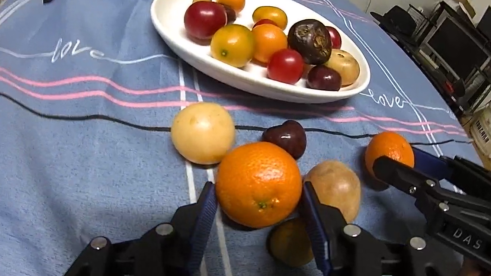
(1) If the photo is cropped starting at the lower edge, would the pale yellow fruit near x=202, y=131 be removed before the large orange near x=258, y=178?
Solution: no
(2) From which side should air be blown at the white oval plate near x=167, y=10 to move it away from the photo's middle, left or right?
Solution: right
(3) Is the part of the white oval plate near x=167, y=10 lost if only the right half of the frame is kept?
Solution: yes
